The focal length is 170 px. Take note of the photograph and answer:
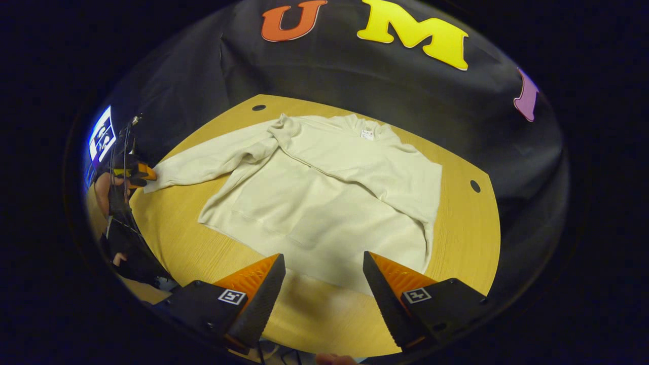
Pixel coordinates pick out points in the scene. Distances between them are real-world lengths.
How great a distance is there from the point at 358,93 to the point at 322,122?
20.5cm

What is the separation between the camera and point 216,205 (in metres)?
0.263

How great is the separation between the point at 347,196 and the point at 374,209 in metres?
0.061

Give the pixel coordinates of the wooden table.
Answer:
[461,238]

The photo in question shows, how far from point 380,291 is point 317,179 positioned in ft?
0.880

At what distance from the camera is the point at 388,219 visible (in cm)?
29.0

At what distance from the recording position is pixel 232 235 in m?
0.240

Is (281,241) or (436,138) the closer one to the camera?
(281,241)

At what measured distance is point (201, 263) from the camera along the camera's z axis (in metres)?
0.195

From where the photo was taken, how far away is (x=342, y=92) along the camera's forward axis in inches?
19.99

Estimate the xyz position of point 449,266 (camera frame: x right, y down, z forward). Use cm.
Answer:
(27.2, 19.8, 23.4)

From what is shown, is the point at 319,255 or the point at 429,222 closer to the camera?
the point at 319,255

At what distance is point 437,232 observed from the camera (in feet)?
0.942

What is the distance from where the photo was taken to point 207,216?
24.7 centimetres

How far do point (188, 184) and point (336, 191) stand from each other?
1.169 ft

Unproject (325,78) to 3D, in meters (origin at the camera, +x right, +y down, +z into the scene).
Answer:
(-0.001, -0.459, 0.483)

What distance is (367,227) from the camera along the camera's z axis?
0.277 meters

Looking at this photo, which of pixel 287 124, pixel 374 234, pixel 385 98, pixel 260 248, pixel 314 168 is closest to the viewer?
pixel 260 248

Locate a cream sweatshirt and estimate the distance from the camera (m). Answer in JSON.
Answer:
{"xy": [324, 203], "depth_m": 0.297}
